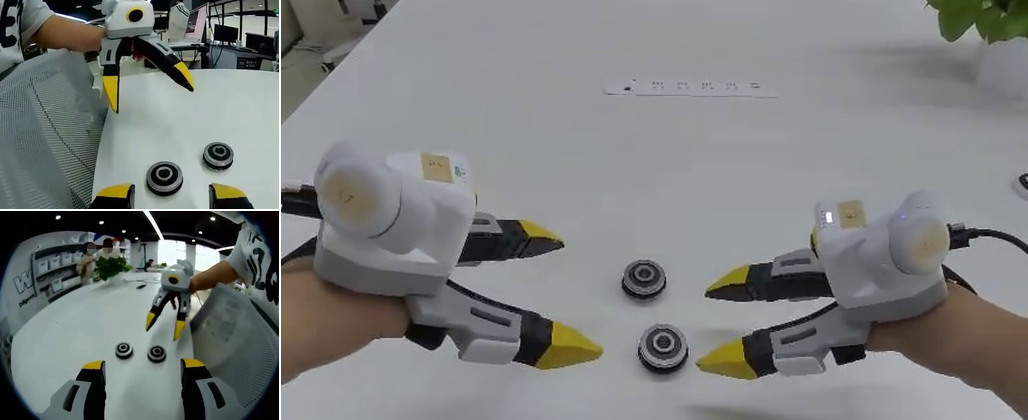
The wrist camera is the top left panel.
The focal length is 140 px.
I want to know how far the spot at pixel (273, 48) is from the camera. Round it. 143 centimetres
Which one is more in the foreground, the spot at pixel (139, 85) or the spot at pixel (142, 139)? The spot at pixel (142, 139)
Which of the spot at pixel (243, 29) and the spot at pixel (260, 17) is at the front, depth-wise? The spot at pixel (260, 17)
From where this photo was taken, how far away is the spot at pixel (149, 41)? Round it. 21 centimetres
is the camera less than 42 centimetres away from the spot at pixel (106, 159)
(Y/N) Y
